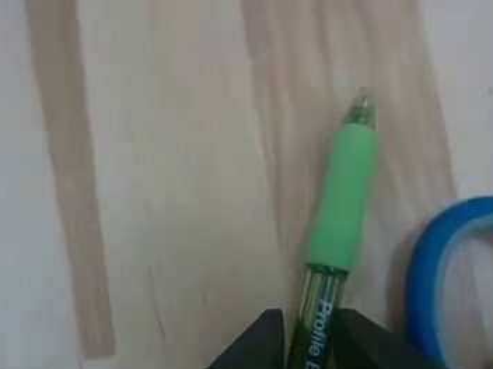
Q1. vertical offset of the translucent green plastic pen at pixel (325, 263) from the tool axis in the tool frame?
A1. up: 18 mm

